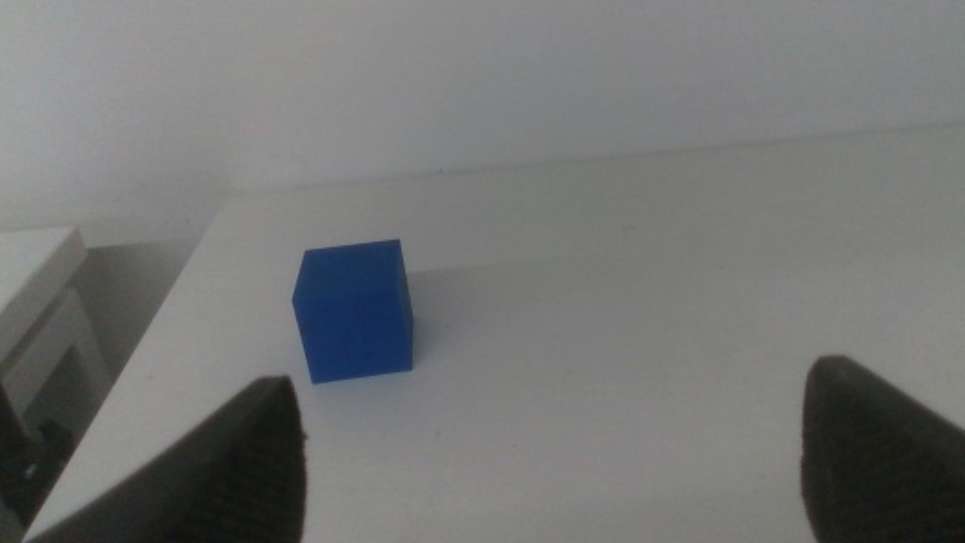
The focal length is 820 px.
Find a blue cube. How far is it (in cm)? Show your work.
Position in the image: (349, 296)
Edges: (343, 246), (361, 374)
Span in the image = sqrt((361 - 343)^2 + (374 - 246)^2) = 129 px
Actual span: about 6.7 cm
Depth = focal length * actual span / span in the image = 820 * 6.7 / 129 = 42.6 cm
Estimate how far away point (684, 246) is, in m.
0.513
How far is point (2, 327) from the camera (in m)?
0.514
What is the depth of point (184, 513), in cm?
8.4
